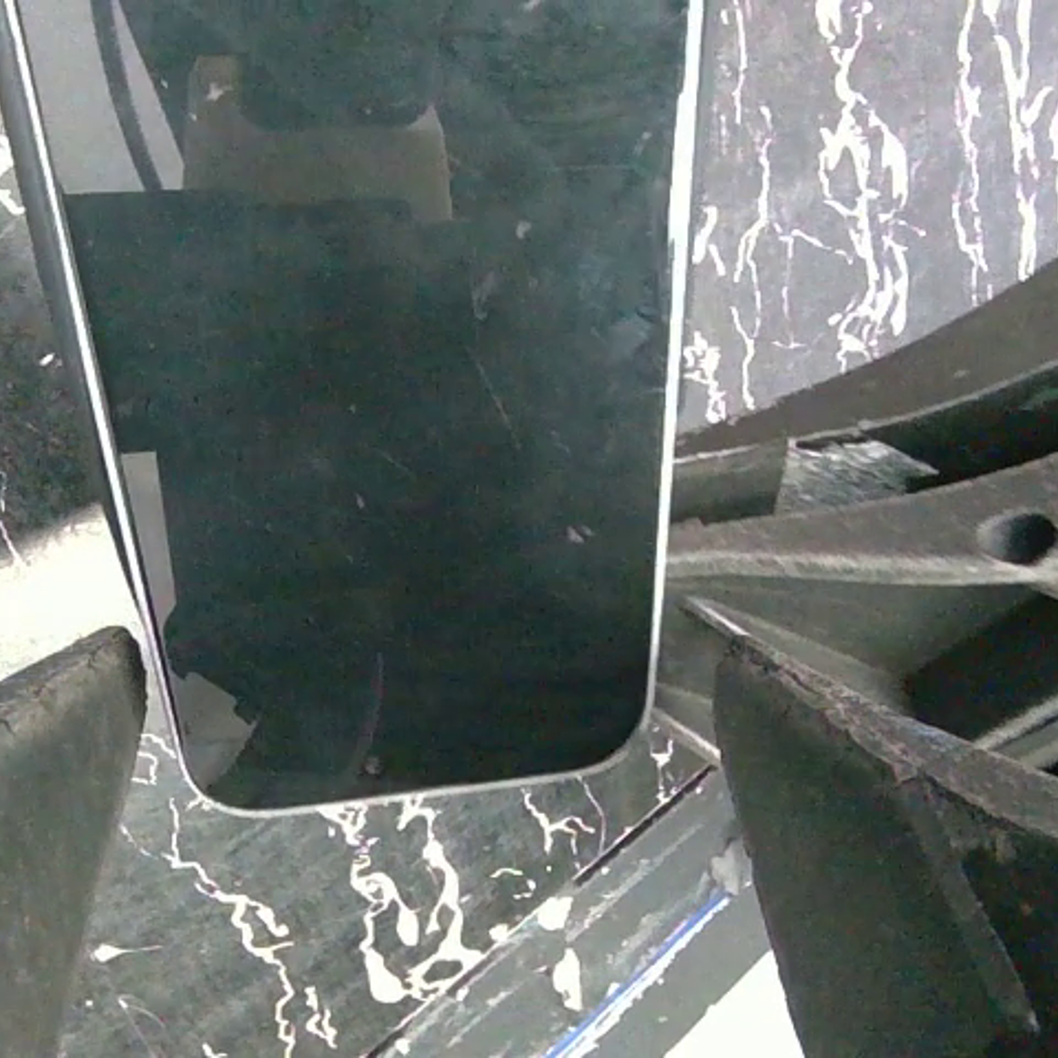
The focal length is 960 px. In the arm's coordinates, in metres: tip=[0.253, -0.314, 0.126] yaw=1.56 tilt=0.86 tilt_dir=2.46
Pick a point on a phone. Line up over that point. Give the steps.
Phone: at (358, 186)
Where the gripper would land: (426, 651)
Offset right in the picture ≈ -0.027 m
Offset up in the picture ≈ 0.065 m
Picture right, in the arm's axes = (cos(yaw), sin(yaw)) = (cos(1.56), sin(1.56)) = (0.011, 1.000)
Picture up, in the arm's axes = (-sin(yaw), cos(yaw)) = (-1.000, 0.011)
Move = offset right × picture right + offset up × picture up = -0.027 × (0.011, 1.000) + 0.065 × (-1.000, 0.011) = (-0.065, -0.026) m
Goal = tip + move = (0.253, -0.314) + (-0.065, -0.026) = (0.188, -0.340) m
Distance to move = √((-0.065)² + (-0.026)²) = 0.070 m
Lined up to begin with (within 0.02 m)? 0.070 ≥ 0.02, so no
